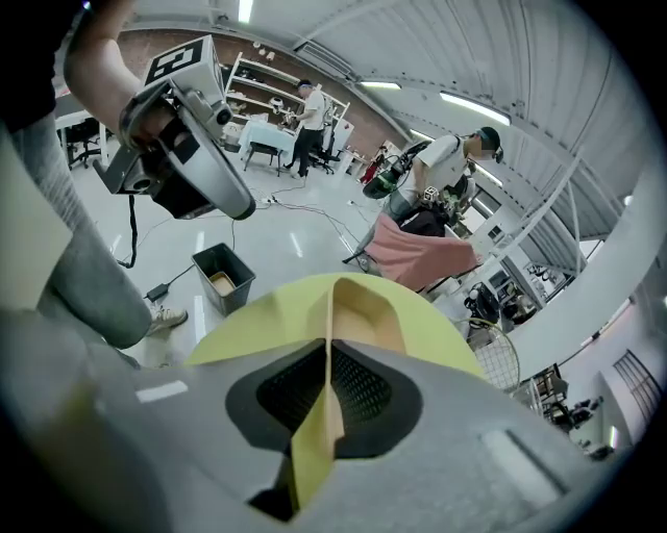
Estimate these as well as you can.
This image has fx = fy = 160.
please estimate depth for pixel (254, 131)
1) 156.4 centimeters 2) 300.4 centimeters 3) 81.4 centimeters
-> 1)
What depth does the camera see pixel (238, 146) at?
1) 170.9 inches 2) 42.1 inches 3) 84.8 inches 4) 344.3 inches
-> 3)
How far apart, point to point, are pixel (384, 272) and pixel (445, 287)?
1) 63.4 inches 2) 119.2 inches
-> 1)
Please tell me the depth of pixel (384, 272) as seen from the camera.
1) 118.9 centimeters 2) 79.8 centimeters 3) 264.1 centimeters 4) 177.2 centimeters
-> 1)
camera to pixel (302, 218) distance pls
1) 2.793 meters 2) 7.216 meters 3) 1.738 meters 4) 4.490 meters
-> 3)
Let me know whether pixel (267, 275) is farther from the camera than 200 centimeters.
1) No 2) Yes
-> 1)
